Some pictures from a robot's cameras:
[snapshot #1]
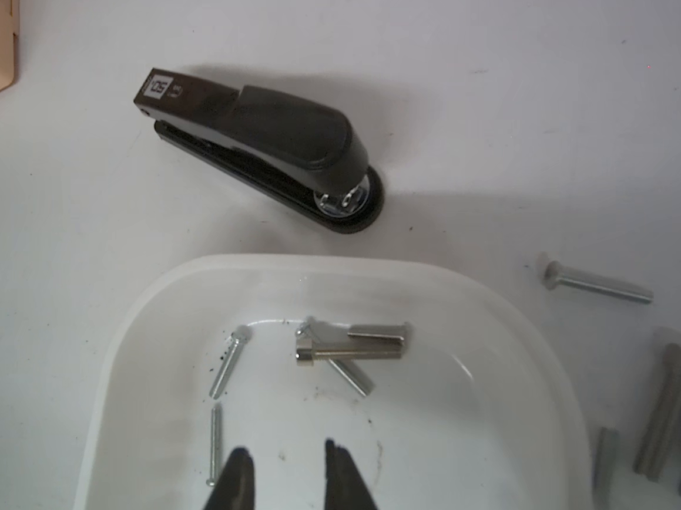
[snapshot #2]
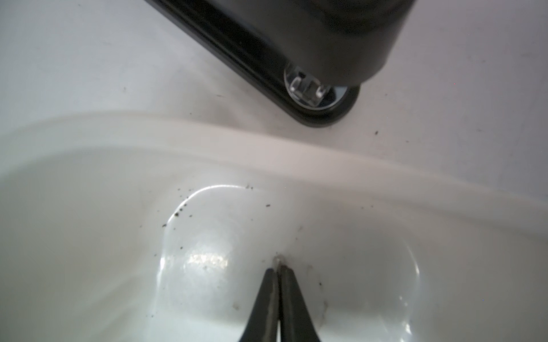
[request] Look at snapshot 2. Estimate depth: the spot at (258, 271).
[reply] ~9.7 cm.
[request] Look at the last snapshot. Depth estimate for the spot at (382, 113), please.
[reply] ~9.3 cm.
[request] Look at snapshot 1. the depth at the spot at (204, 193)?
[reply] ~22.7 cm.
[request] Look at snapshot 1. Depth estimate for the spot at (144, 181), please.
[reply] ~23.7 cm.
